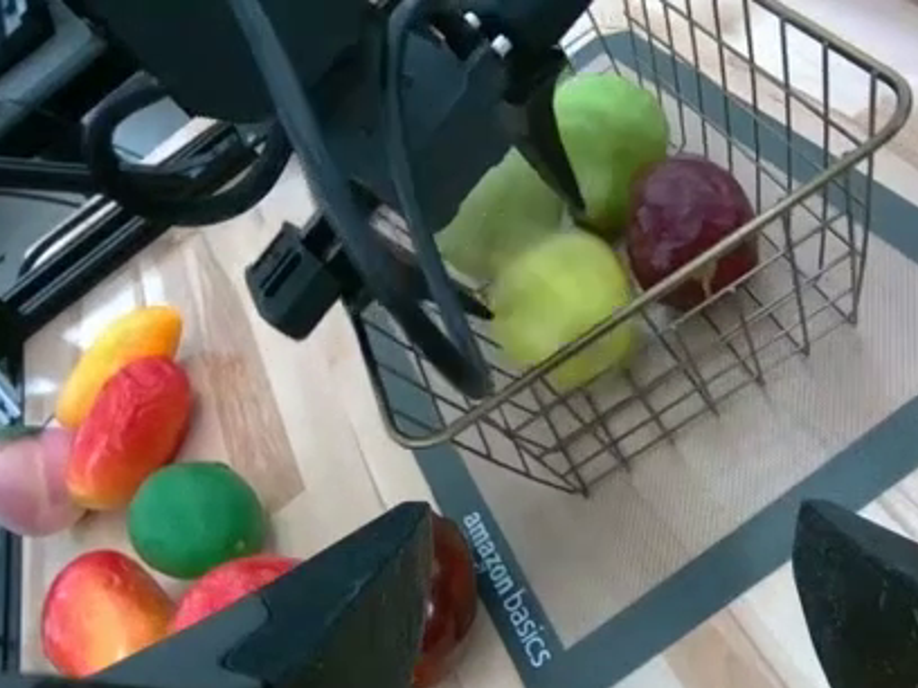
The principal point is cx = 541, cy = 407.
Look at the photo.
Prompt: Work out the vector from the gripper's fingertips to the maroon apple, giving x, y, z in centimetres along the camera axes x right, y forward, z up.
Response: (5.3, 24.0, 11.5)

